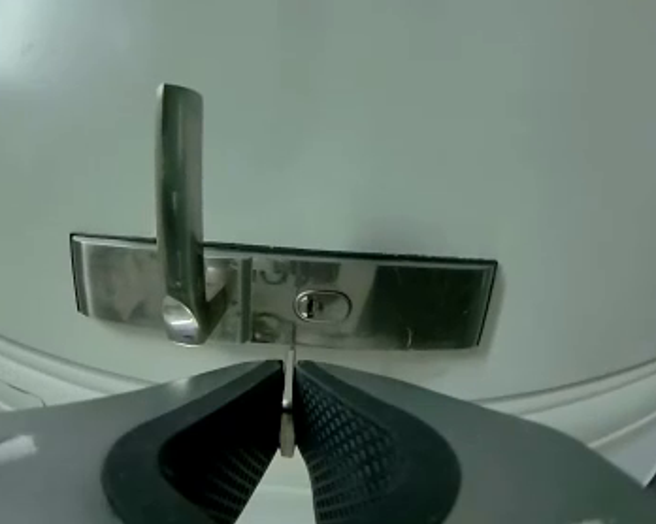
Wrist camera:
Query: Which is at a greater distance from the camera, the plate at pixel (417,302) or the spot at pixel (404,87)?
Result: The plate at pixel (417,302).
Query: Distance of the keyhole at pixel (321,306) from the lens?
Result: 18.9 cm.
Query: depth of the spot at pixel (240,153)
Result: 16.3 cm.
